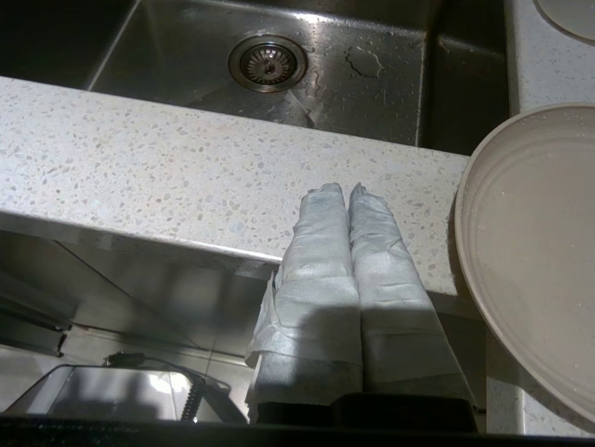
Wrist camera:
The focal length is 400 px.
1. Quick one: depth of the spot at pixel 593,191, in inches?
Depth: 10.3 inches.
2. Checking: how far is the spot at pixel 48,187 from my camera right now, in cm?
The spot at pixel 48,187 sits about 26.3 centimetres away.
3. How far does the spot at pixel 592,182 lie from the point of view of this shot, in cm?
Around 26.2 centimetres.
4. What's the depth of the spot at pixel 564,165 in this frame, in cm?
That's 26.6 centimetres.
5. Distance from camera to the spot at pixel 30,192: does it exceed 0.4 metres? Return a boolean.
false
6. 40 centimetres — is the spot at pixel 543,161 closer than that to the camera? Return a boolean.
true
